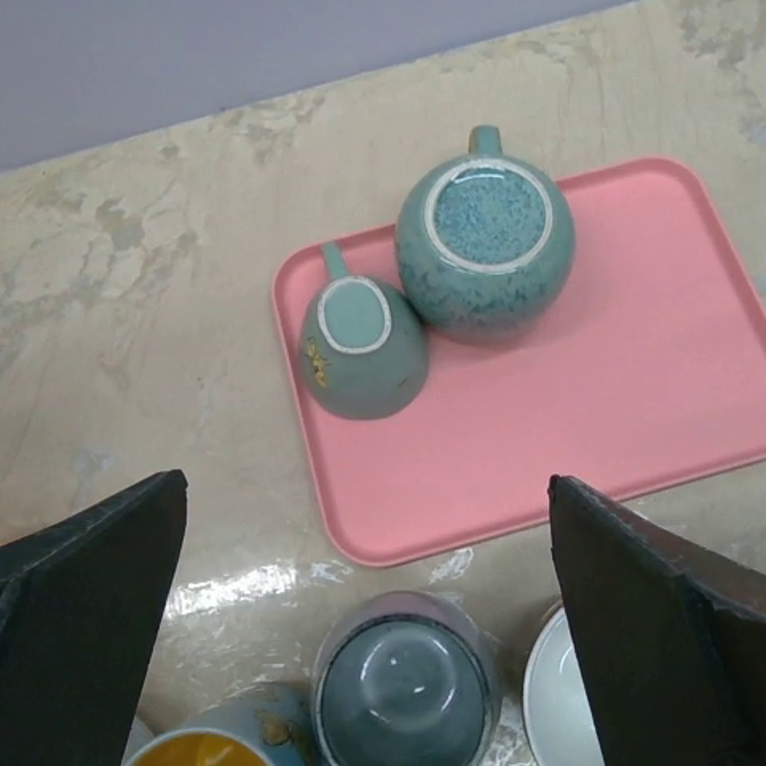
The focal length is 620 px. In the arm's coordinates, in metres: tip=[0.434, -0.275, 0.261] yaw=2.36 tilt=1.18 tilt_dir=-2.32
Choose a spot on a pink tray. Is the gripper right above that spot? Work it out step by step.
Pink tray: pixel (653, 382)
Going straight down, the gripper lands at: (409, 558)
Gap right in the image ≈ 0.157 m
Gap up in the image ≈ 0.108 m
Image right, in the arm's axes = (cos(yaw), sin(yaw)) = (cos(2.36), sin(2.36)) = (-0.710, 0.704)
Image up, in the arm's axes = (-sin(yaw), cos(yaw)) = (-0.704, -0.710)
Move = gap right × image right + gap up × image up = 0.157 × (-0.710, 0.704) + 0.108 × (-0.704, -0.710) = (-0.188, 0.034) m
Target = tip + move = (0.434, -0.275) + (-0.188, 0.034) = (0.246, -0.241) m
Length of the move = √((-0.188)² + 0.034²) = 0.191 m
Lined up (within 0.02 m)? 0.191 ≥ 0.02, so no
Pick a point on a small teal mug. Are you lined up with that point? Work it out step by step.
Small teal mug: pixel (482, 224)
Going straight down, the gripper lands at: (409, 558)
Gap right in the image ≈ 0.046 m
Gap up in the image ≈ 0.174 m
Image right, in the arm's axes = (cos(yaw), sin(yaw)) = (cos(2.36), sin(2.36)) = (-0.710, 0.704)
Image up, in the arm's axes = (-sin(yaw), cos(yaw)) = (-0.704, -0.710)
Move = gap right × image right + gap up × image up = 0.046 × (-0.710, 0.704) + 0.174 × (-0.704, -0.710) = (-0.155, -0.091) m
Target = tip + move = (0.434, -0.275) + (-0.155, -0.091) = (0.279, -0.366) m
Length of the move = √((-0.155)² + (-0.091)²) = 0.180 m
Lined up (within 0.02 m)? 0.180 ≥ 0.02, so no
